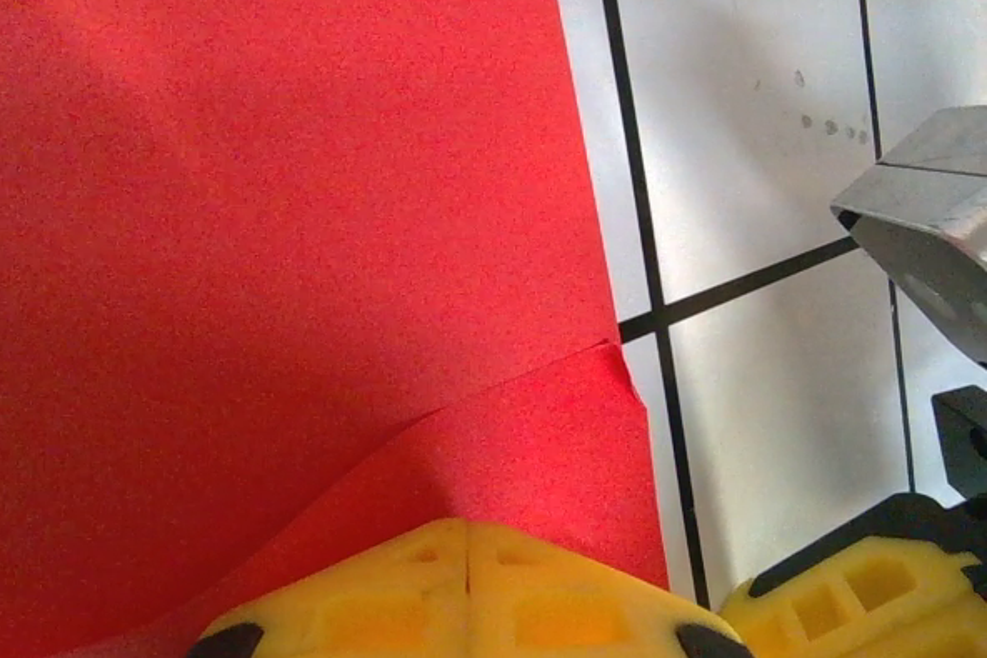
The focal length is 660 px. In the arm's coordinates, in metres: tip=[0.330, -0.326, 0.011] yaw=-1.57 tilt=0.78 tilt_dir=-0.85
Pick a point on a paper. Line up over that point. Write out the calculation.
Paper: at (254, 212)
Spot straight below the gripper: (450, 550)
Gap right in the image ≈ -0.030 m
Gap up in the image ≈ 0.046 m
Image right, in the arm's axes = (cos(yaw), sin(yaw)) = (cos(-1.57), sin(-1.57)) = (0.001, -1.000)
Image up, in the arm's axes = (-sin(yaw), cos(yaw)) = (1.000, 0.001)
Move = gap right * image right + gap up * image up = -0.030 * (0.001, -1.000) + 0.046 * (1.000, 0.001) = (0.046, 0.030) m
New position = tip + move = (0.330, -0.326) + (0.046, 0.030) = (0.376, -0.296) m
Distance to move = sqrt(0.046^2 + 0.030^2) = 0.055 m
Lined up before moving (within 0.02 m)? 0.055 >= 0.02, so no
